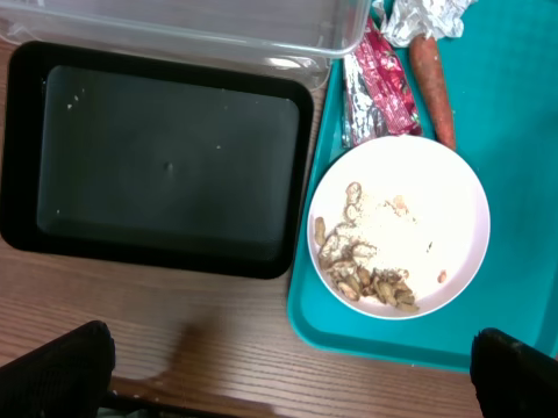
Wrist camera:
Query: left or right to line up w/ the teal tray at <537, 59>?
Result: Right
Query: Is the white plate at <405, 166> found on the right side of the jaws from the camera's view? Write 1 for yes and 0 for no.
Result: 1
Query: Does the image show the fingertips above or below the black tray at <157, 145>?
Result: Below
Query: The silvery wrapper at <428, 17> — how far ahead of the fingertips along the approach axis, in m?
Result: About 0.322 meters
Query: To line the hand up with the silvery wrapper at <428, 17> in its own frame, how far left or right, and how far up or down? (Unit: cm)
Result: 12.5 centimeters to the right and 7.9 centimeters up
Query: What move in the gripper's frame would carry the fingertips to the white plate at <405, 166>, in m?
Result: 0.113 meters to the right, 0.057 meters down and 0.293 meters forward
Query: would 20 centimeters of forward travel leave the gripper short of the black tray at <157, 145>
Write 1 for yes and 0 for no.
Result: 1
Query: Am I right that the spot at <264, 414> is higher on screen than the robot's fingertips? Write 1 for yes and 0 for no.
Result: 0
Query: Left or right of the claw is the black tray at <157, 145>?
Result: Left
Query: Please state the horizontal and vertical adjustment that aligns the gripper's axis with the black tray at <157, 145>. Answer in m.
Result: 0.136 meters to the left and 0.035 meters down
